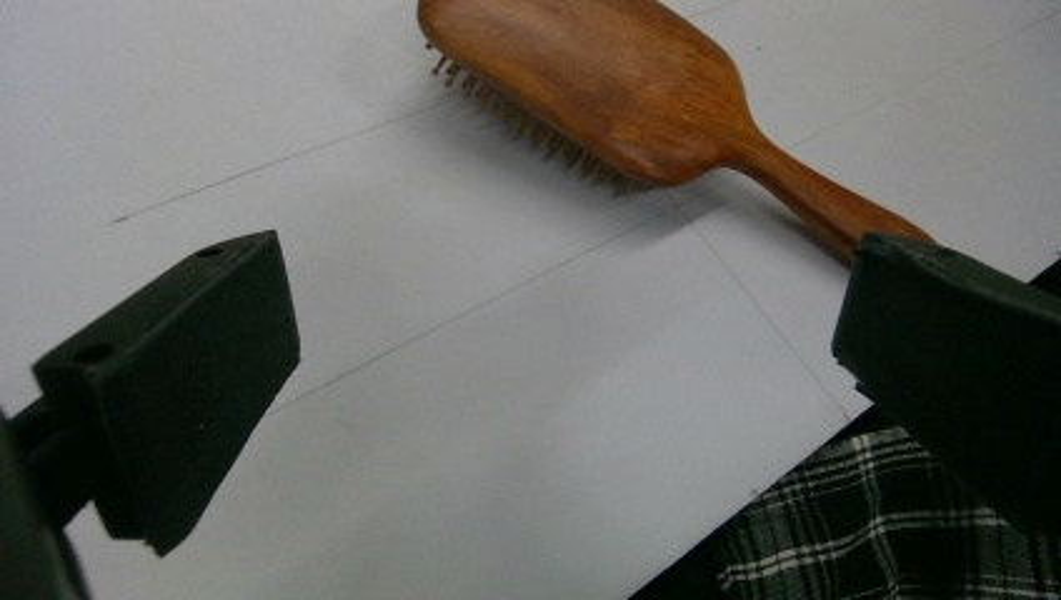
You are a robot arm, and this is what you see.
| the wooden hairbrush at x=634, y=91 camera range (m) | 0.20 |
